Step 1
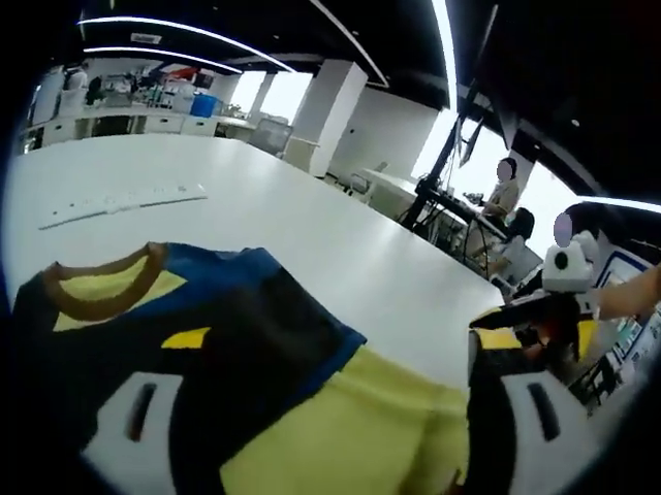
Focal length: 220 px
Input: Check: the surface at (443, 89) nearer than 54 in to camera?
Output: No.
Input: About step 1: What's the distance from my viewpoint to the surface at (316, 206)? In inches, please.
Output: 18.0 in.
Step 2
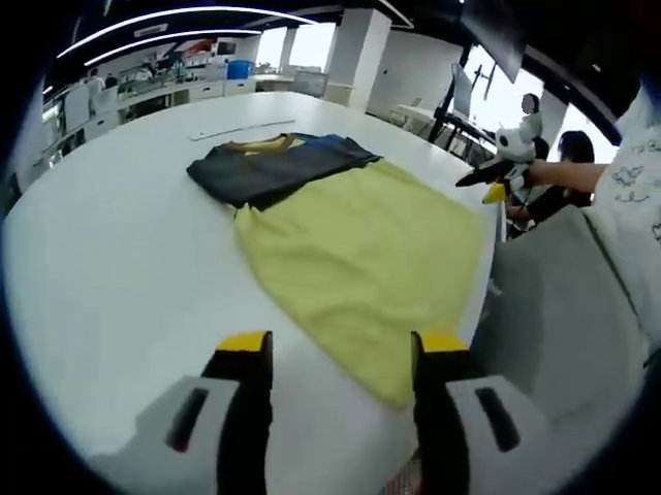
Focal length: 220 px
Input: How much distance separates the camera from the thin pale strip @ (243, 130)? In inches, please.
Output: 16.8 in.
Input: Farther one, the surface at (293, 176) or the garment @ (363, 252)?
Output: The surface at (293, 176).
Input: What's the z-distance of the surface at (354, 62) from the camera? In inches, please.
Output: 125.4 in.
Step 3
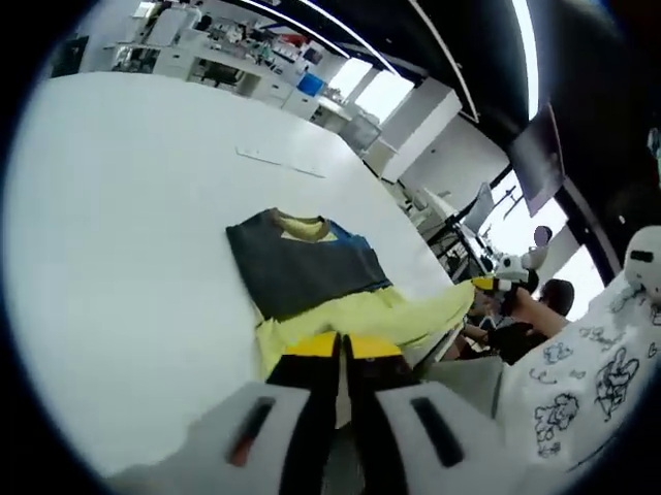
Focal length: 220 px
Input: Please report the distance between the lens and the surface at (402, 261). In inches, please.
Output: 24.7 in.
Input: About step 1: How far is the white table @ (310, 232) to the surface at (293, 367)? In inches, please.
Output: 9.3 in.
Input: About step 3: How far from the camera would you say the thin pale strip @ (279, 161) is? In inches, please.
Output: 22.5 in.
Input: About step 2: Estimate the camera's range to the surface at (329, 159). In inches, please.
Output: 13.9 in.
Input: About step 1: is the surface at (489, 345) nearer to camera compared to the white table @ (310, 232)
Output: Yes.
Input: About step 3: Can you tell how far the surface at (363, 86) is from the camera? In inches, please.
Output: 211.8 in.
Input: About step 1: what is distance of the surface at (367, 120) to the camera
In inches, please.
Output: 176.5 in.
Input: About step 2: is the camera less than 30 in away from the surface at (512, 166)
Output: Yes.
